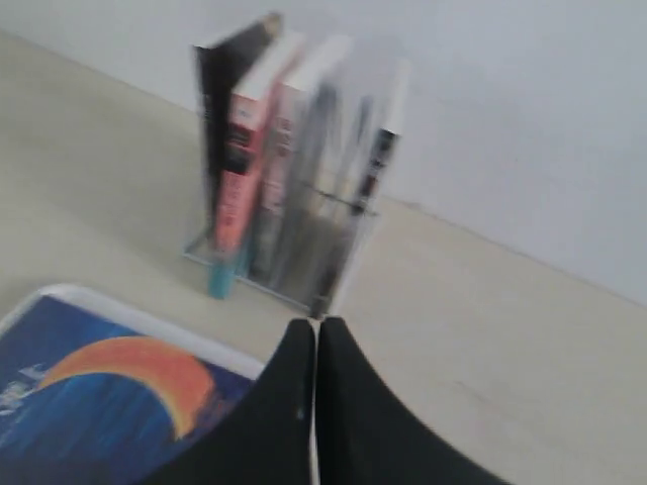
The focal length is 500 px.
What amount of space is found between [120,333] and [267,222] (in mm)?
152

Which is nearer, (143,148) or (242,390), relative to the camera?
(242,390)

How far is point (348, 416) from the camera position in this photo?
0.077 meters

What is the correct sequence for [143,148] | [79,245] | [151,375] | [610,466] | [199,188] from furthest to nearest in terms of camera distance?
[143,148]
[199,188]
[79,245]
[610,466]
[151,375]

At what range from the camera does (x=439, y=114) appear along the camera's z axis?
572 millimetres

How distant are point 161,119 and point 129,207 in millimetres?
201

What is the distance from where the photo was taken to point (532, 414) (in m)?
0.435

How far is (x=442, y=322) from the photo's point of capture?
50.1 centimetres

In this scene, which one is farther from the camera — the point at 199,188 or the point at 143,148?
the point at 143,148

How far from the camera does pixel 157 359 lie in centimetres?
39.2

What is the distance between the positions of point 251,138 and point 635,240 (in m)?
0.449

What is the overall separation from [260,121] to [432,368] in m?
0.270

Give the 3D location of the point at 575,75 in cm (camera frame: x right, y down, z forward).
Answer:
(25.0, -14.4, 49.5)

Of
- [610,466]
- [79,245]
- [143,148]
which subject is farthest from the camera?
[143,148]

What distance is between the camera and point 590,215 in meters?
0.558

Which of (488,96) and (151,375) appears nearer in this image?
(151,375)

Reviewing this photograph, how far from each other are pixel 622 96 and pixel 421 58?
0.201m

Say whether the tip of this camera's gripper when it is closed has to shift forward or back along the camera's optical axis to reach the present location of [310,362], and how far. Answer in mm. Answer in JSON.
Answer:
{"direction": "back", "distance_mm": 25}

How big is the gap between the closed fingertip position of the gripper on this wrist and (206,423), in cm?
27.5

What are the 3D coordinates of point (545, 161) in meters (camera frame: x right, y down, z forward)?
(0.245, -0.066, 0.549)

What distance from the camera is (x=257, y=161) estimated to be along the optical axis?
383 mm

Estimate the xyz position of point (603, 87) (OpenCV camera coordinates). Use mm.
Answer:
(274, -131, 490)

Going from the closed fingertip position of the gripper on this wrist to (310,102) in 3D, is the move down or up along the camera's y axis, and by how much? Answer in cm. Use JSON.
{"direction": "up", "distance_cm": 12.5}

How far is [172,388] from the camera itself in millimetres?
374

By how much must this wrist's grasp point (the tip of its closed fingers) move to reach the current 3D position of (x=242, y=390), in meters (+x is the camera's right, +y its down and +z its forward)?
(-0.060, 0.098, 0.264)

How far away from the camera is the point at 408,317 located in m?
0.498

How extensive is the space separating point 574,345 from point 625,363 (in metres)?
0.050
